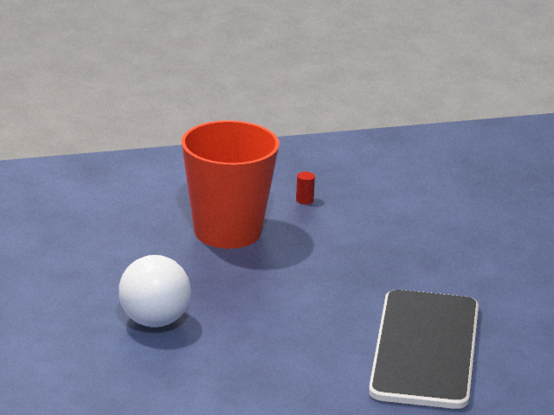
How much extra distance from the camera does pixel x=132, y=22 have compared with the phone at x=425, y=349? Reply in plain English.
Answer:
Estimated 2.6 m.
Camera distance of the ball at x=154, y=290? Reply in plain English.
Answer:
The ball at x=154, y=290 sits about 1.6 m away.
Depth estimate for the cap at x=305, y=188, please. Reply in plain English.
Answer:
1.8 m or so.
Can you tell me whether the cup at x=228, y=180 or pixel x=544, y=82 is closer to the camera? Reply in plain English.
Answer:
The cup at x=228, y=180 is closest.
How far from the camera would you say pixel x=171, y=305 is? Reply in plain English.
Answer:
Somewhere near 1.6 m.
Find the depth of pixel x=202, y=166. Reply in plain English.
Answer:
About 1.7 m.
